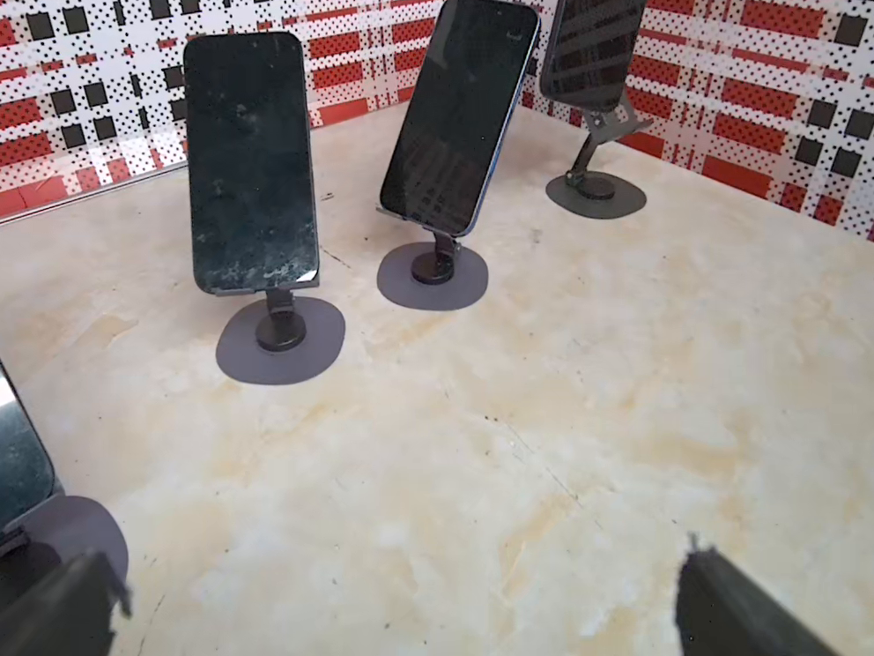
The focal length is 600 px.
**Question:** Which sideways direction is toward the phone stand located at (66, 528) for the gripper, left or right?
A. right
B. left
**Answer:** B

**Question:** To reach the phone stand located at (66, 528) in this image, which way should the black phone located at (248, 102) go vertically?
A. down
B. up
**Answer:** A

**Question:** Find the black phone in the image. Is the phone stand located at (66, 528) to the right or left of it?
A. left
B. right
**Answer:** A

